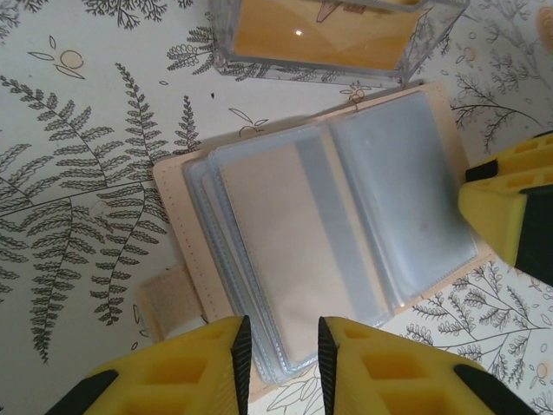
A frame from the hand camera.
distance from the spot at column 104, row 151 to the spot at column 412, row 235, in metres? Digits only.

0.144

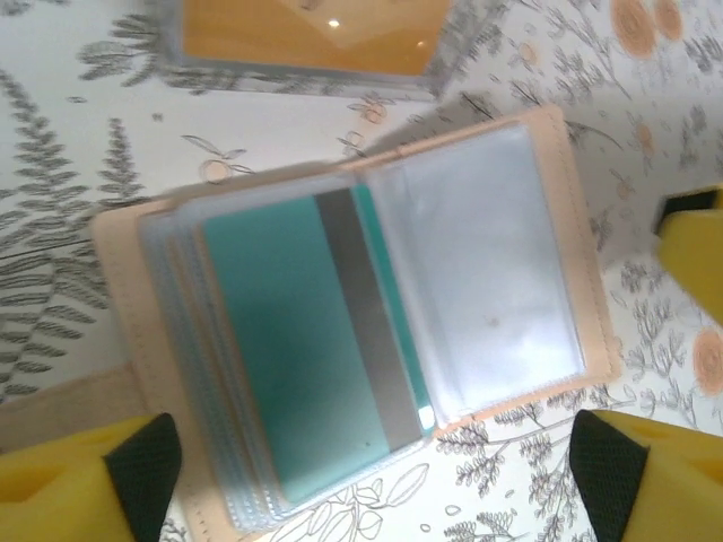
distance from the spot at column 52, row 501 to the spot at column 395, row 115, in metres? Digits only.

0.154

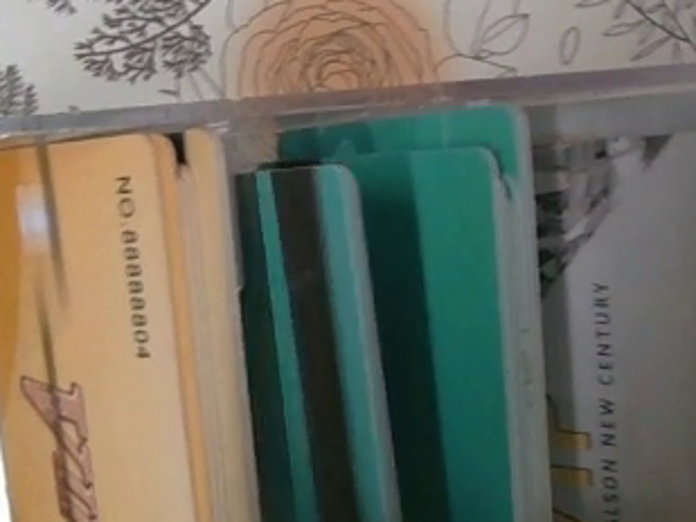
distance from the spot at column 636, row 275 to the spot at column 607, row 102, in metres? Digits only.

0.023

